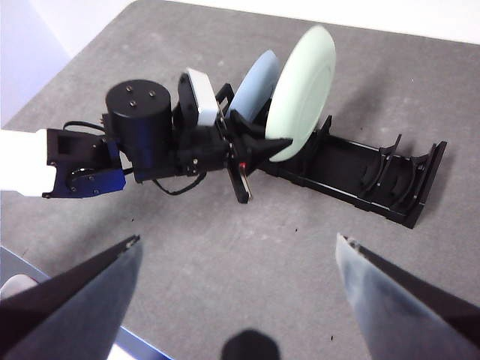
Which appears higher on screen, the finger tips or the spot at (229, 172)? the spot at (229, 172)
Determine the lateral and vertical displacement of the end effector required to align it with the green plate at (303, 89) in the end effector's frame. 6.9 centimetres to the right / 2.6 centimetres up
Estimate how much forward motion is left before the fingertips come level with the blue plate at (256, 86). 39.8 centimetres
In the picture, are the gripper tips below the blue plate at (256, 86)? yes
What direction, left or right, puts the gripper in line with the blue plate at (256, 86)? right
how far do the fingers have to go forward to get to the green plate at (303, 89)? 30.0 centimetres
